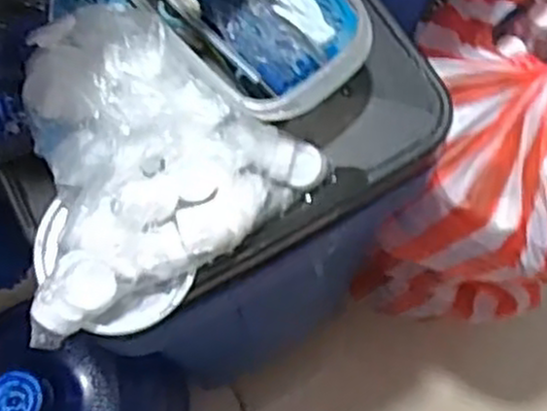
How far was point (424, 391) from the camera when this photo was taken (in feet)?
4.404

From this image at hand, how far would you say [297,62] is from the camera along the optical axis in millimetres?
533

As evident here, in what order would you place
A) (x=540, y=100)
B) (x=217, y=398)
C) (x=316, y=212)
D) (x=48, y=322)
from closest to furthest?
(x=48, y=322)
(x=316, y=212)
(x=540, y=100)
(x=217, y=398)

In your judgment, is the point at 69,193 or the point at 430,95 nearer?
the point at 69,193

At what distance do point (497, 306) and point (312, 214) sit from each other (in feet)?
2.039

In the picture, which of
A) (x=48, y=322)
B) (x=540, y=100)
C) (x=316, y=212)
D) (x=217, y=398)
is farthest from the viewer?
(x=217, y=398)

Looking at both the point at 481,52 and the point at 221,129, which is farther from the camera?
the point at 481,52

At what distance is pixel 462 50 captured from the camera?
747 mm

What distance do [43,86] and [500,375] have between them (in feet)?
3.401

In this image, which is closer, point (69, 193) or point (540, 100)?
point (69, 193)

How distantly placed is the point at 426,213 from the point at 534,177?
0.111m

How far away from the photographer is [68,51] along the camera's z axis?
52.1 cm

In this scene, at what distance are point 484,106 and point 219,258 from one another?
1.094 ft

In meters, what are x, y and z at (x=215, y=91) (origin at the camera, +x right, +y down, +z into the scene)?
(-0.039, -0.076, 0.508)

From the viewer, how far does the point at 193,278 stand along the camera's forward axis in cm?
53.0

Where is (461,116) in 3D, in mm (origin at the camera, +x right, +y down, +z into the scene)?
(179, -86, 735)

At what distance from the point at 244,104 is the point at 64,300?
0.169m

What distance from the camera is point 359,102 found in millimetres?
579

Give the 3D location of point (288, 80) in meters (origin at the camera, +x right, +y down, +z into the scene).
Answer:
(0.010, -0.088, 0.532)

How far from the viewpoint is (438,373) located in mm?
1347

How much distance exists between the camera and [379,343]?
1.345 meters

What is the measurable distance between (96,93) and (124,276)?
0.395ft

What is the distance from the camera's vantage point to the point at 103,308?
0.510m
